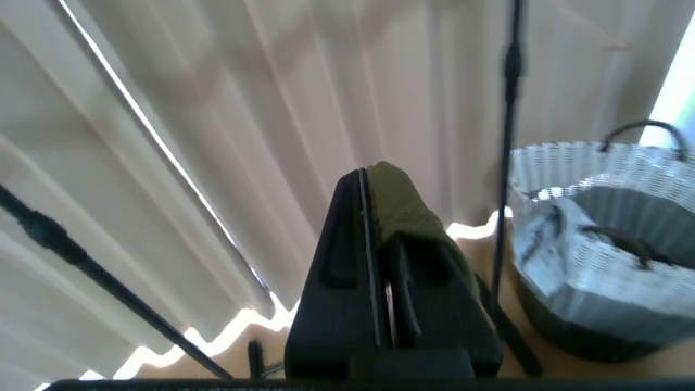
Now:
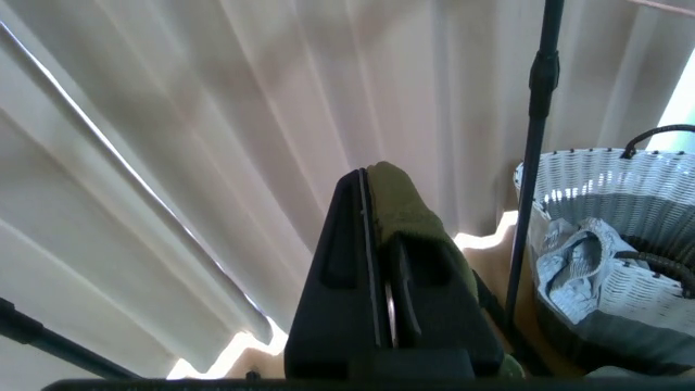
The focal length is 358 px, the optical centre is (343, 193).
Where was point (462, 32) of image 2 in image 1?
[455, 31]
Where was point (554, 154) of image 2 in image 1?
[539, 147]
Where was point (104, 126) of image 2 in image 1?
[139, 97]
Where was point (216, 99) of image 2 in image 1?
[235, 79]
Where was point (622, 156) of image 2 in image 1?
[602, 150]
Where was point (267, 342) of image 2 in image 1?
[270, 318]
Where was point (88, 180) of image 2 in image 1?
[119, 148]
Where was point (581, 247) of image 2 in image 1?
[551, 222]
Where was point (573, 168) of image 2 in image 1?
[557, 161]
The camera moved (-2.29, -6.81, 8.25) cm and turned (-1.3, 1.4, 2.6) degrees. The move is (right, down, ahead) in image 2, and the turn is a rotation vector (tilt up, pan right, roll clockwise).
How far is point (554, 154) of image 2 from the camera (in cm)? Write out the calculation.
Match in image 1: (539, 147)
Lens distortion: small
Without the rotation = (539, 147) rotated by (1.3, -1.4, -2.6) degrees = (526, 131)
Shift in x = 526 - 554 = -28 px
Pixels from centre = 526 - 343 = 183 px
Depth = (focal length * move right - pixels from centre * move ahead) / shift = (358 * (-2.29) - 183 * 8.25) / (-28) = (-819.82 - 1509.75) / (-28) = -2329.57 / (-28) = 83.2 cm
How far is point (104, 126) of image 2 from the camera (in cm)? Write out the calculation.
Match in image 1: (139, 97)
Lens distortion: small
Without the rotation = (139, 97) rotated by (1.3, -1.4, -2.6) degrees = (121, 97)
Shift in y = 97 - 126 = -29 px
Pixels from centre = 97 - 193 = -96 px
Depth = (focal length * move down - pixels from centre * move ahead) / shift = (358 * (-6.81) - (-96) * 8.25) / (-29) = (-2437.98 - (-792)) / (-29) = -1645.98 / (-29) = 56.8 cm
